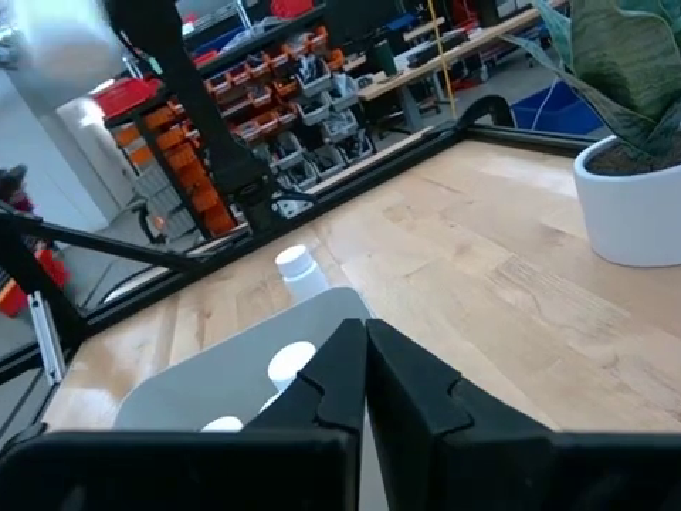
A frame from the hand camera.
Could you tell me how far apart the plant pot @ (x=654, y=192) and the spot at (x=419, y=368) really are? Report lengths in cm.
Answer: I'd say 31.2 centimetres.
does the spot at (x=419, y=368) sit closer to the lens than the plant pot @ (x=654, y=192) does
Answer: yep
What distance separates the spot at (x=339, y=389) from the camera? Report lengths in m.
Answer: Approximately 0.069 metres.
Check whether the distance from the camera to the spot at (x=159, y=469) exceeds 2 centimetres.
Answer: yep
